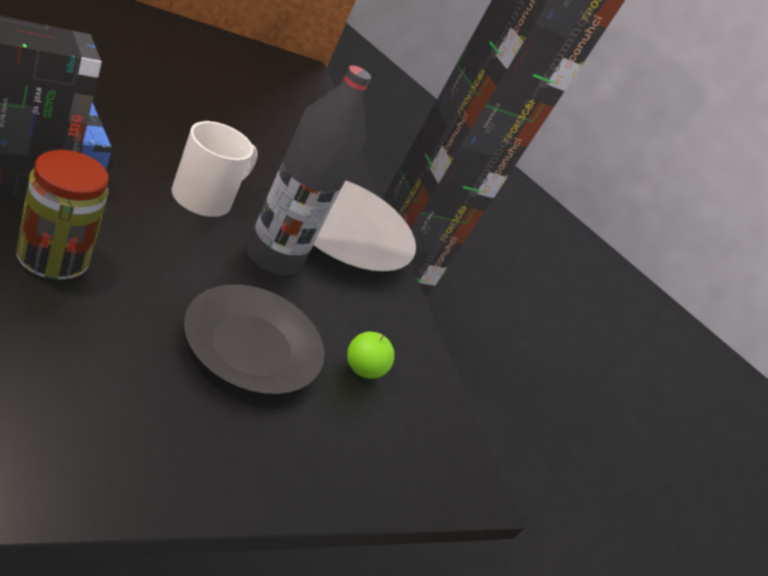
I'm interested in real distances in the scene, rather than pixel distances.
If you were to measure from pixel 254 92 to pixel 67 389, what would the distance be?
0.844m

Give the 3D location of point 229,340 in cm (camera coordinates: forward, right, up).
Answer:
(86.7, -19.3, -6.5)

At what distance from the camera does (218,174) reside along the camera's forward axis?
0.990 m

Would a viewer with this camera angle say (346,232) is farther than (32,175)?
Yes

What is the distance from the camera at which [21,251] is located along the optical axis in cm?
79.8

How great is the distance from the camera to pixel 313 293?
1.015 meters

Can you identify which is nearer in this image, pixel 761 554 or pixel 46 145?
pixel 46 145

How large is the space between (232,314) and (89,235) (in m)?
0.200

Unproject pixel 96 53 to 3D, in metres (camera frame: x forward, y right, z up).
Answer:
(0.816, -0.338, 0.276)

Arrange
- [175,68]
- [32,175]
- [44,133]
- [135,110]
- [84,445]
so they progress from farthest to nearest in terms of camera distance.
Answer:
[175,68], [135,110], [44,133], [32,175], [84,445]

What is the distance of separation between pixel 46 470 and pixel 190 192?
478 millimetres

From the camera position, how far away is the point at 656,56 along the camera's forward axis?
3595 millimetres

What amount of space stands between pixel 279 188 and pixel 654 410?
242.5 cm

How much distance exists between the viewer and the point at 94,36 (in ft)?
4.183

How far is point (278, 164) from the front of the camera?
1.236m

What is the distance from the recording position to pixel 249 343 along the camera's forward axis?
2.881 feet

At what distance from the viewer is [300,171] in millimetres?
908
